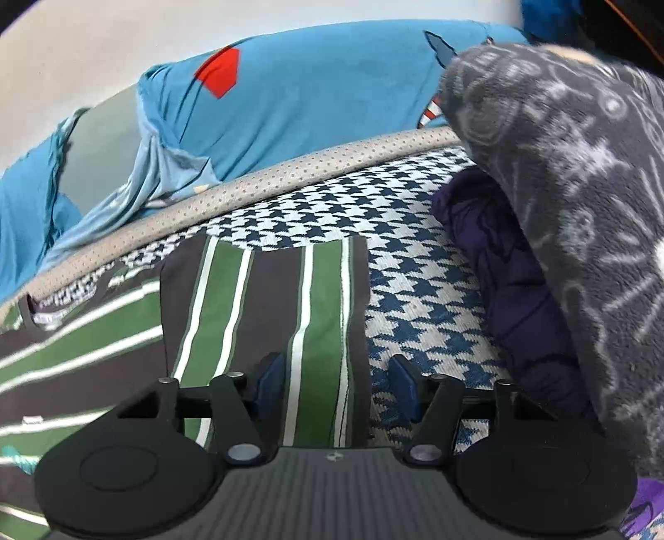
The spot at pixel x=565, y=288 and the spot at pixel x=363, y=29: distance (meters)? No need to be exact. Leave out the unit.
0.37

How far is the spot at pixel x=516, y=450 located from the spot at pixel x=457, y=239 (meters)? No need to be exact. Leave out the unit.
0.15

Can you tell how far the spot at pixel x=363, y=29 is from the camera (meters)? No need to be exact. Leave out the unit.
0.27

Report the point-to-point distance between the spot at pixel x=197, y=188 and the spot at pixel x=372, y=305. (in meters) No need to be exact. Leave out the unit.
0.23

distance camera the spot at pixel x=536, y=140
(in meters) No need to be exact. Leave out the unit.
0.08

